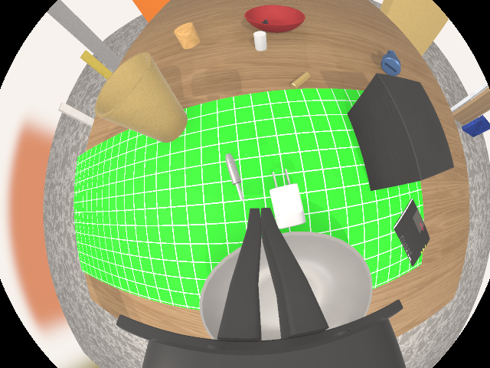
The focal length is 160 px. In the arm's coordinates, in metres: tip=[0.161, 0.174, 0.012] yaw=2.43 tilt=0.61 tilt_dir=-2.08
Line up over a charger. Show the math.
Charger: pixel (287, 204)
Going straight down, the gripper lands at: (262, 213)
Error right in the picture ≈ 0.023 m
Error up in the picture ≈ 0.008 m
Picture right, in the arm's axes = (cos(yaw), sin(yaw)) = (cos(2.43), sin(2.43)) = (-0.757, 0.653)
Picture up, in the arm's axes = (-sin(yaw), cos(yaw)) = (-0.653, -0.757)
Move = error right × picture right + error up × picture up = 0.023 × (-0.757, 0.653) + 0.008 × (-0.653, -0.757) = (-0.023, 0.009) m
Target = tip + move = (0.161, 0.174) + (-0.023, 0.009) = (0.138, 0.183) m
Distance to move = √((-0.023)² + 0.009²) = 0.025 m
Lined up before moving (within 0.02 m)? 0.025 ≥ 0.02, so no
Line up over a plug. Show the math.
Plug: pixel (233, 173)
Going straight down, the gripper lands at: (262, 213)
Error right in the picture ≈ -0.028 m
Error up in the picture ≈ 0.039 m
Picture right, in the arm's axes = (cos(yaw), sin(yaw)) = (cos(2.43), sin(2.43)) = (-0.757, 0.653)
Picture up, in the arm's axes = (-sin(yaw), cos(yaw)) = (-0.653, -0.757)
Move = error right × picture right + error up × picture up = -0.028 × (-0.757, 0.653) + 0.039 × (-0.653, -0.757) = (-0.004, -0.048) m
Target = tip + move = (0.161, 0.174) + (-0.004, -0.048) = (0.157, 0.126) m
Distance to move = √((-0.004)² + (-0.048)²) = 0.048 m
Lined up before moving (within 0.02 m)? 0.048 ≥ 0.02, so no
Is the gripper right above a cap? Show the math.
Cap: pixel (260, 41)
Going straight down, the gripper lands at: (262, 213)
Error right in the picture ≈ 0.008 m
Error up in the picture ≈ 0.239 m
Picture right, in the arm's axes = (cos(yaw), sin(yaw)) = (cos(2.43), sin(2.43)) = (-0.757, 0.653)
Picture up, in the arm's axes = (-sin(yaw), cos(yaw)) = (-0.653, -0.757)
Move = error right × picture right + error up × picture up = 0.008 × (-0.757, 0.653) + 0.239 × (-0.653, -0.757) = (-0.162, -0.176) m
Target = tip + move = (0.161, 0.174) + (-0.162, -0.176) = (-0.001, -0.002) m
Distance to move = √((-0.162)² + (-0.176)²) = 0.239 m
Lined up (within 0.02 m)? 0.239 ≥ 0.02, so no
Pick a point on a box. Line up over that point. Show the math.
Box: pixel (398, 133)
Going straight down, the gripper lands at: (262, 213)
Error right in the picture ≈ 0.119 m
Error up in the picture ≈ 0.061 m
Picture right, in the arm's axes = (cos(yaw), sin(yaw)) = (cos(2.43), sin(2.43)) = (-0.757, 0.653)
Picture up, in the arm's axes = (-sin(yaw), cos(yaw)) = (-0.653, -0.757)
Move = error right × picture right + error up × picture up = 0.119 × (-0.757, 0.653) + 0.061 × (-0.653, -0.757) = (-0.130, 0.032) m
Target = tip + move = (0.161, 0.174) + (-0.130, 0.032) = (0.031, 0.206) m
Distance to move = √((-0.130)² + 0.032²) = 0.134 m
Lined up before moving (within 0.02 m)? 0.134 ≥ 0.02, so no
